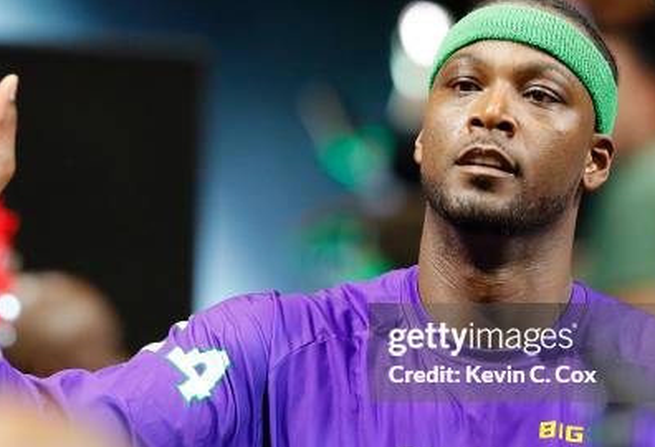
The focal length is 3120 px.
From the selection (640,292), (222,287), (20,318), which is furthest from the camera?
(222,287)

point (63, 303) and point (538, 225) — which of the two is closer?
point (538, 225)

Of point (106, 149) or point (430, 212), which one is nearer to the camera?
point (430, 212)

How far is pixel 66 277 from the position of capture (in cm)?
918

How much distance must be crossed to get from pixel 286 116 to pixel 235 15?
49 centimetres

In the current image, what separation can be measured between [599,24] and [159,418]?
5031 millimetres

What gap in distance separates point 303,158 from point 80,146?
4.14 metres

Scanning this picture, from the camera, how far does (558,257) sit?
6.59 m

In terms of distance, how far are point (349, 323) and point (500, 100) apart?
0.56 meters

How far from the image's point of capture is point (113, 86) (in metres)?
9.39

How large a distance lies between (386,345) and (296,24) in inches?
291

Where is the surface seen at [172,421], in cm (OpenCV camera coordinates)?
(-30, 38, 600)

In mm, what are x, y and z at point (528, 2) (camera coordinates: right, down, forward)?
(424, -466, 6609)

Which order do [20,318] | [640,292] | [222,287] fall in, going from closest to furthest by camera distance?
[20,318] < [640,292] < [222,287]

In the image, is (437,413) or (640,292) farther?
(640,292)

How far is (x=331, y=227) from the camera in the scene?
1223 cm

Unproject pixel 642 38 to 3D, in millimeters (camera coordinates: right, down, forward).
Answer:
(1076, -630, 10692)

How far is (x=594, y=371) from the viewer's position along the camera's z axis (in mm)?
6316

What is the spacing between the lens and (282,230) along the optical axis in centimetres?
1301

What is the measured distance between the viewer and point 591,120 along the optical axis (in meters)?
6.61

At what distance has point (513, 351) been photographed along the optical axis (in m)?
6.43

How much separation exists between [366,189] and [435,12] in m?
1.31

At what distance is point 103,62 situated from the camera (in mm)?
9413
